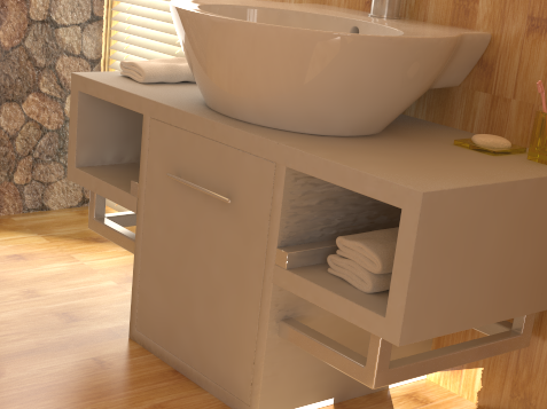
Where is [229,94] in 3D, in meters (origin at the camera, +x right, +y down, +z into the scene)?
(-0.09, -0.22, 2.02)

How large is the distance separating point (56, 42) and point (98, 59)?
0.52ft

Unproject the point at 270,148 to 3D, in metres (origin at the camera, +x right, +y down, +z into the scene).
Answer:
(-0.01, -0.10, 1.90)

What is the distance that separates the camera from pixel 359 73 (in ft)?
6.20

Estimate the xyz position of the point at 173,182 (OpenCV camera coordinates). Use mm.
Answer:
(-212, -46, 2157)

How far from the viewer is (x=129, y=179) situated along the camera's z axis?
7.95 feet

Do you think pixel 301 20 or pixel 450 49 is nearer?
pixel 450 49

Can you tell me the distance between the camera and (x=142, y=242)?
7.46 feet

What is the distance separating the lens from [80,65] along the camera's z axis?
3.19 metres

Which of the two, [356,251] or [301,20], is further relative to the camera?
[301,20]

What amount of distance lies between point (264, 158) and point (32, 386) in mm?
683

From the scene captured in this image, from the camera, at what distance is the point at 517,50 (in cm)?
207

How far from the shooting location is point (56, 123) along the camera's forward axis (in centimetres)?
319

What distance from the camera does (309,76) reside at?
6.22 ft

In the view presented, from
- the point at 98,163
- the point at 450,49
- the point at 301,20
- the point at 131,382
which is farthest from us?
the point at 98,163

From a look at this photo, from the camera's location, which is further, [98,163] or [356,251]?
[98,163]

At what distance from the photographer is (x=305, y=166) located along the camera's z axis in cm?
183

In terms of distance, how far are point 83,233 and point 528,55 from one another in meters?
1.55

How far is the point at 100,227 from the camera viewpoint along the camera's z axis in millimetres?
2471

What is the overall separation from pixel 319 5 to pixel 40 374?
42.2 inches

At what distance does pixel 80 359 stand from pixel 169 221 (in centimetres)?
37

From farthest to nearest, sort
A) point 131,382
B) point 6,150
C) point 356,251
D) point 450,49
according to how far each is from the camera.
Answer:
point 6,150
point 131,382
point 450,49
point 356,251

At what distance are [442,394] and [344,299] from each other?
0.59 meters
